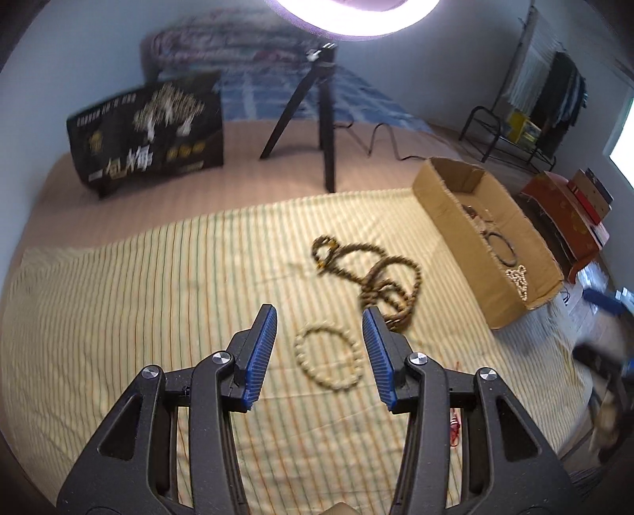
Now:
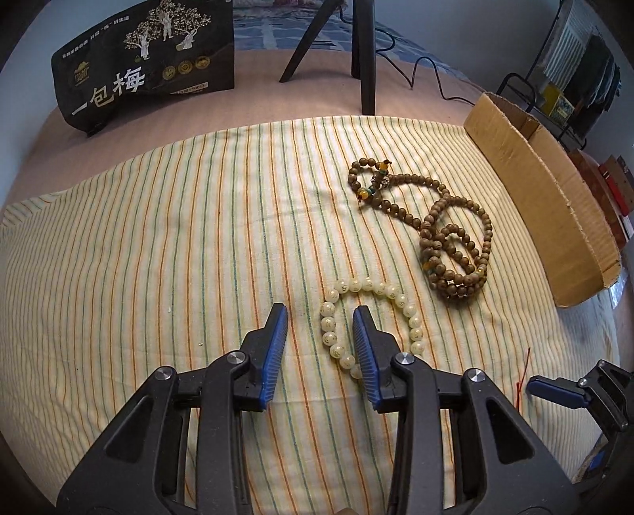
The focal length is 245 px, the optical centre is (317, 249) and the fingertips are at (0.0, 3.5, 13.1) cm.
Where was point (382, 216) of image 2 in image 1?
[335, 278]
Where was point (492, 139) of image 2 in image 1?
[432, 199]
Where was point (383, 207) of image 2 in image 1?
[336, 271]
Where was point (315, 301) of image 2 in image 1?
[291, 336]
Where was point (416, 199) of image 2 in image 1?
[361, 262]
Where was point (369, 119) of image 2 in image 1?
[329, 198]
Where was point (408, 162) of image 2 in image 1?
[357, 232]
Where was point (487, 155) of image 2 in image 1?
[429, 212]
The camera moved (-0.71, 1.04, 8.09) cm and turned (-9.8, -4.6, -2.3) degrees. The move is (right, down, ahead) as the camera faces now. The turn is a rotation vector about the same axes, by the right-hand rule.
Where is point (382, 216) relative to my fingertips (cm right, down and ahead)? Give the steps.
In image 1: (335, 278)
Lens distortion: too large to triangulate
Depth by eye ~ 16.0 cm
Right of the camera ~ 4.4 cm
Down from the camera ~ -2.2 cm
Offset = (right, down, depth) - fingertips = (4.4, -2.2, 16.0) - (0.0, 3.5, 13.1) = (4.4, -5.7, 2.9) cm
Between the fingers? no
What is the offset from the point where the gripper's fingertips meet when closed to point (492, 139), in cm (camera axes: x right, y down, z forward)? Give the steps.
In image 1: (432, 199)
Lens distortion: too large to triangulate
Depth by eye ~ 20.1 cm
Right of the camera ~ 19.6 cm
Down from the camera ~ -12.3 cm
Offset = (right, down, depth) - fingertips = (19.6, -12.3, 20.1) - (0.0, 3.5, 13.1) = (19.6, -15.8, 7.0) cm
Between the fingers? no
